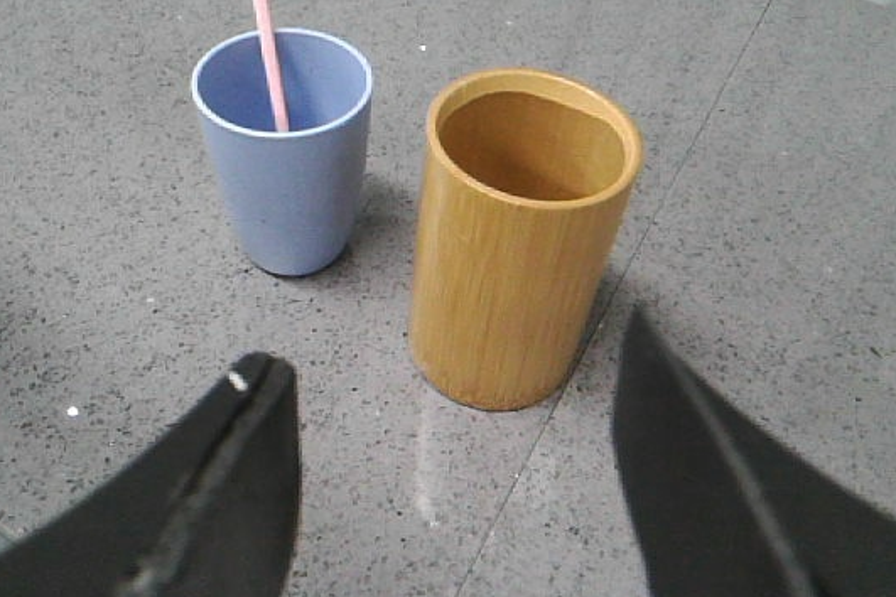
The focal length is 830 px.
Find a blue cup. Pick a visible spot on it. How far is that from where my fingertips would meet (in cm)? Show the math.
Where the fingertips would meet: at (456, 407), depth ≈ 11.7 cm
Blue cup: at (289, 182), depth ≈ 35.7 cm
Ahead = object depth − fingertip depth = 35.7 − 11.7 = 24.0 cm
Right of the fingertips ≈ -6.6 cm
Down from the fingertips ≈ -3.1 cm
Straight-line distance = √(ahead² + right² + down²) = √(24.0² + (-6.6)² + (-3.1)²) = 25.1 cm
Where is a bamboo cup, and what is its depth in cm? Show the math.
Location: (532, 155)
Edge pixels: (446, 393), (556, 76)
Size in the image = √((556 − 446)² + (393 − 76)²) = 336 px
True size ≈ 14.7 cm
Depth = focal length × true size / size in the image = 830 × 14.7 / 336 = 36.3 cm
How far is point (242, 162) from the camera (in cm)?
35.3
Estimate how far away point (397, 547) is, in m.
0.326
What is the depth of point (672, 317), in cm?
42.0
